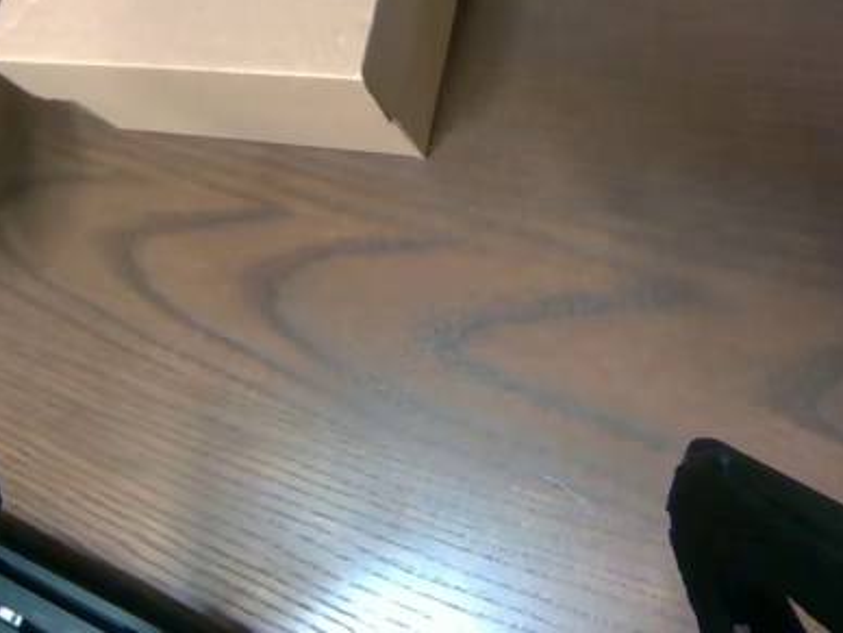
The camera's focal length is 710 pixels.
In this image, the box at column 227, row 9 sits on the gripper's left.
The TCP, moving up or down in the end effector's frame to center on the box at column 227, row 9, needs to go 3.7 centimeters up.
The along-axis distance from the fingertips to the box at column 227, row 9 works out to 22.5 centimeters.
